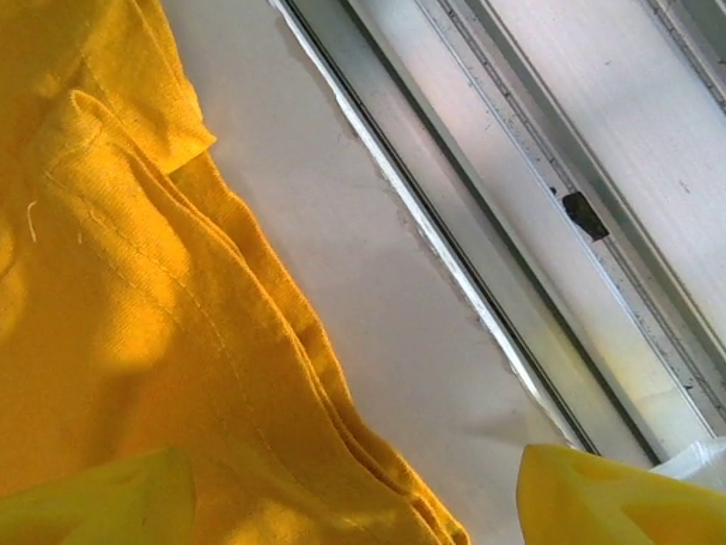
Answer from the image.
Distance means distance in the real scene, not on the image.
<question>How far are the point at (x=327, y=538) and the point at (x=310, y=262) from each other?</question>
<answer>The distance is about 5.7 centimetres.</answer>
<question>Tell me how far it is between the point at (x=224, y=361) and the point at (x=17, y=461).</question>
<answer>6.4 centimetres</answer>
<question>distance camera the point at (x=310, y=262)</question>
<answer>It's about 11.1 centimetres away.</answer>
